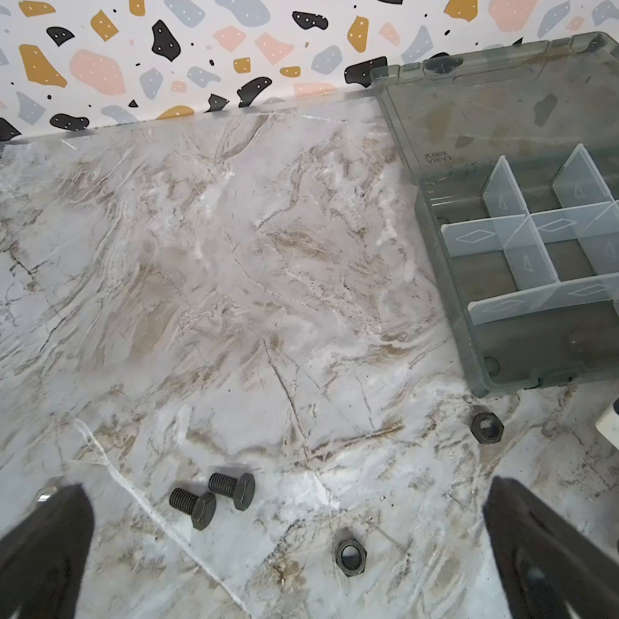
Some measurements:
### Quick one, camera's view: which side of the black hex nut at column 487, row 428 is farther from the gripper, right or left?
right

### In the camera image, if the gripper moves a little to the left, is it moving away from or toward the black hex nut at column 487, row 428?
away from

